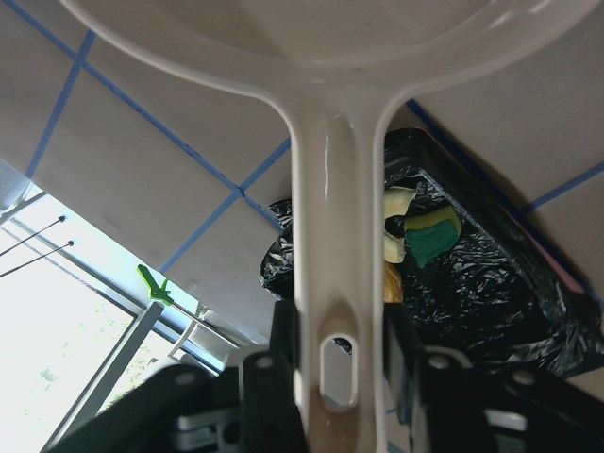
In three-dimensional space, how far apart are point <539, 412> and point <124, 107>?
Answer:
About 0.516 m.
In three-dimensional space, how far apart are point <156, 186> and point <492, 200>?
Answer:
About 0.397 m.
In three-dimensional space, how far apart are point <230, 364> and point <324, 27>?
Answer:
About 0.141 m.
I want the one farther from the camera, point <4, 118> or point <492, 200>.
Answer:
The farther one is point <4, 118>.
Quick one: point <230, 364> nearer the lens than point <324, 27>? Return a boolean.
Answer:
true
